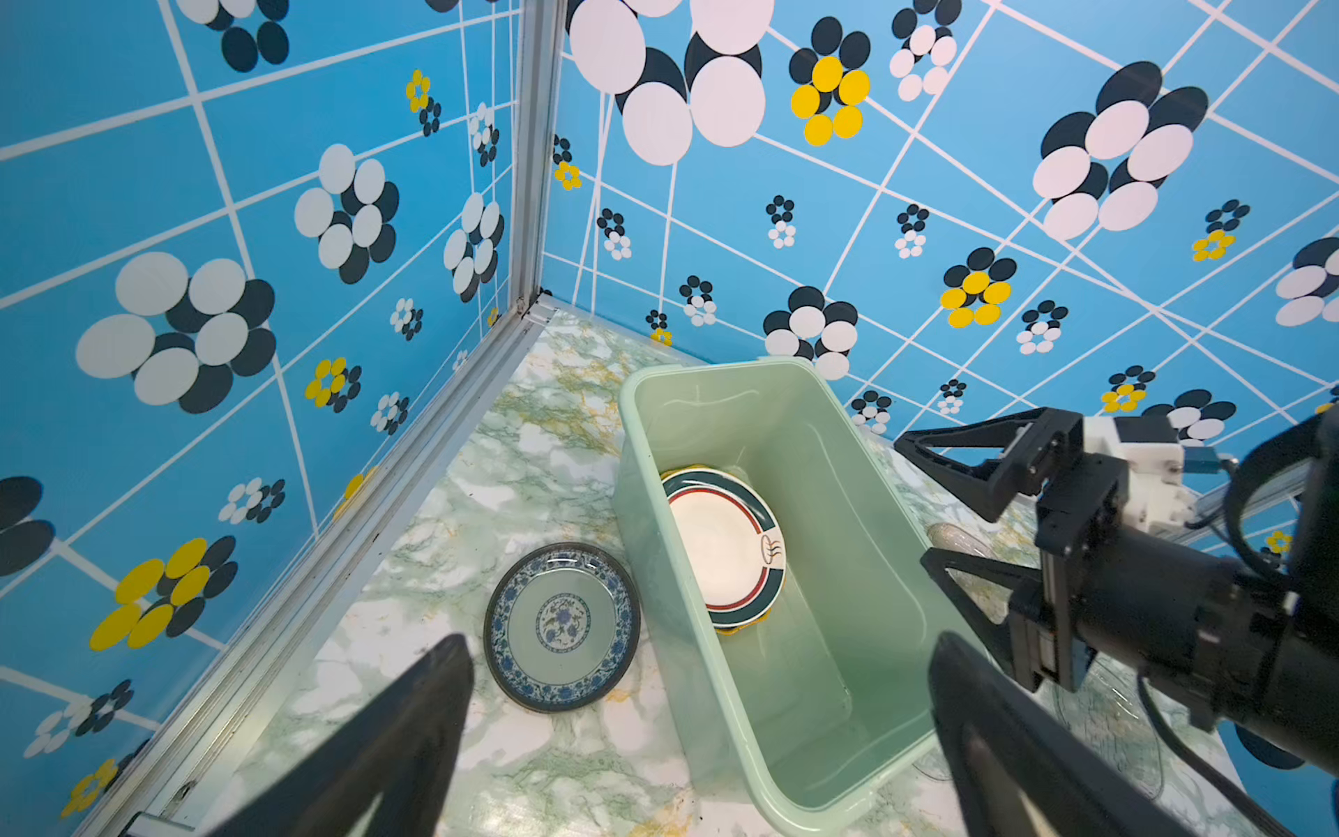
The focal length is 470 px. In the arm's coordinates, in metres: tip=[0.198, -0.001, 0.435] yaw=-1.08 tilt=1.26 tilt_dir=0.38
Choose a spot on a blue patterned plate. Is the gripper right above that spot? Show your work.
Blue patterned plate: pixel (565, 617)
Spot straight below the gripper: (519, 824)
Error right in the image ≈ 0.008 m
Error up in the image ≈ 0.153 m
Image right, in the arm's axes = (cos(yaw), sin(yaw)) = (cos(-1.08), sin(-1.08)) = (0.471, -0.882)
Image up, in the arm's axes = (-sin(yaw), cos(yaw)) = (0.882, 0.471)
Move = error right × image right + error up × image up = 0.008 × (0.471, -0.882) + 0.153 × (0.882, 0.471) = (0.139, 0.065) m
Goal = tip + move = (0.198, -0.001) + (0.139, 0.065) = (0.337, 0.064) m
Distance to move = √(0.139² + 0.065²) = 0.153 m
Lined up (within 0.02 m)? 0.153 ≥ 0.02, so no
